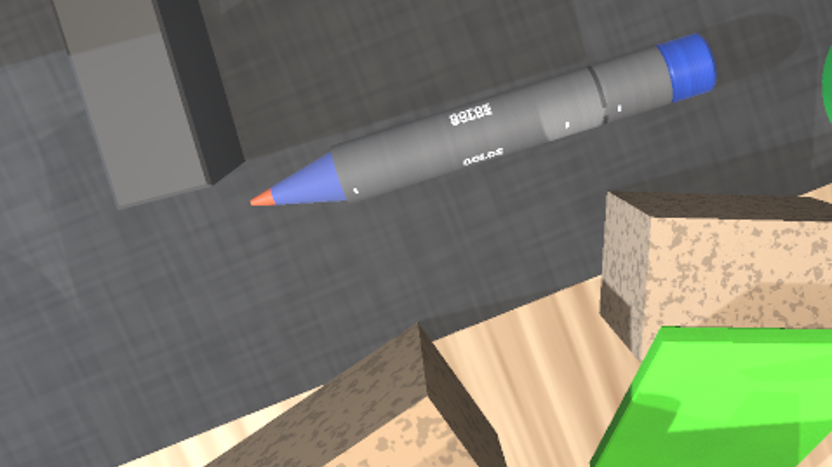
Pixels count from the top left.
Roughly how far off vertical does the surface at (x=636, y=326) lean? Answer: about 1°
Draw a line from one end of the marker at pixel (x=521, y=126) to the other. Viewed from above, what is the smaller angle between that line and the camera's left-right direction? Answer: about 17°
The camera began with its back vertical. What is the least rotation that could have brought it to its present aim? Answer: about 79°
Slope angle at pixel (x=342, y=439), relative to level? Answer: about 90°
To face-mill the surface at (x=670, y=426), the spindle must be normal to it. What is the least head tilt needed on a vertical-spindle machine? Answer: about 45°
